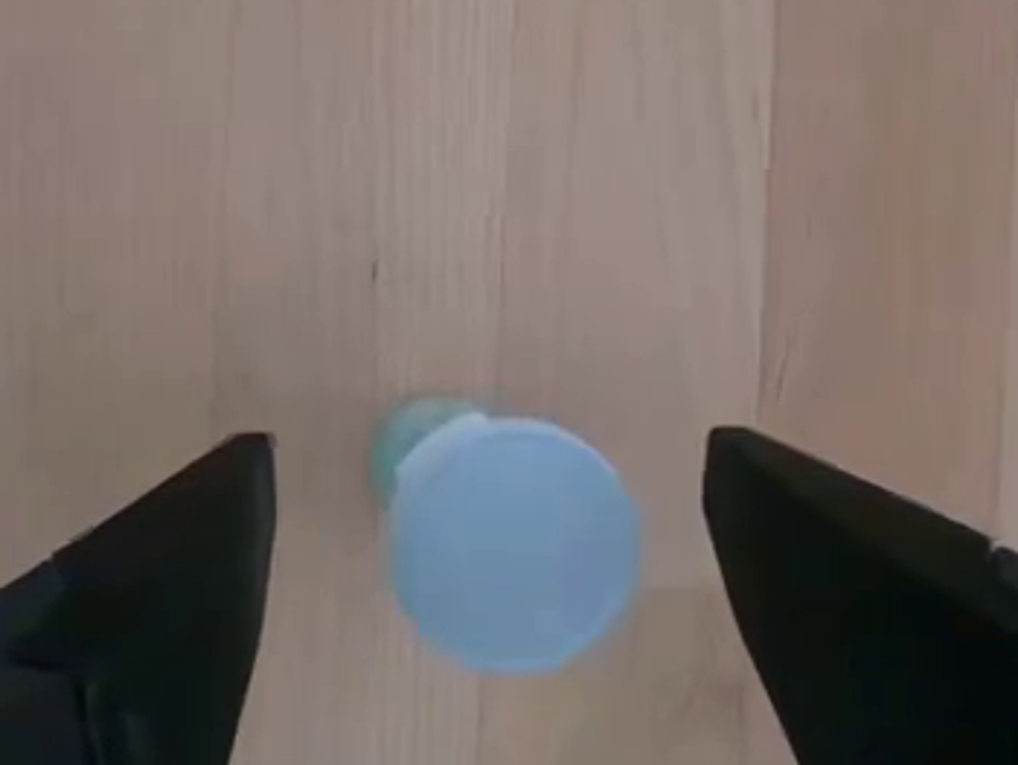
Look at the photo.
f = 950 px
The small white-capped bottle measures 2.6 centimetres across.
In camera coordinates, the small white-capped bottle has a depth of 9.8 centimetres.
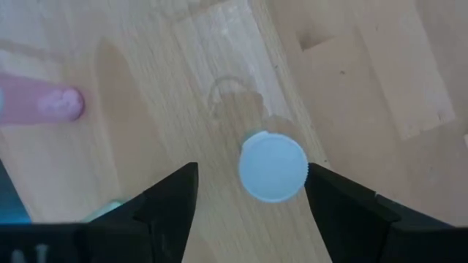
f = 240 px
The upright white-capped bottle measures 2.6 centimetres across.
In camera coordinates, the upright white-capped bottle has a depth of 8.8 centimetres.
